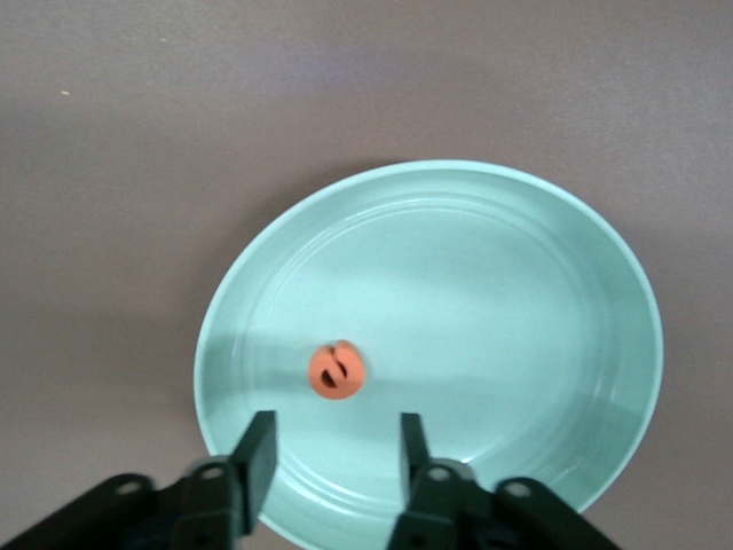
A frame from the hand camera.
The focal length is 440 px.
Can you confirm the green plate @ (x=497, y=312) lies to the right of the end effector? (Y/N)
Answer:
Y
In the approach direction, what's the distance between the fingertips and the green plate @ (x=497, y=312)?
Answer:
~4.1 cm
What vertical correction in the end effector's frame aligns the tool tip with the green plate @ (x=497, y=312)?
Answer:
up 3.9 cm
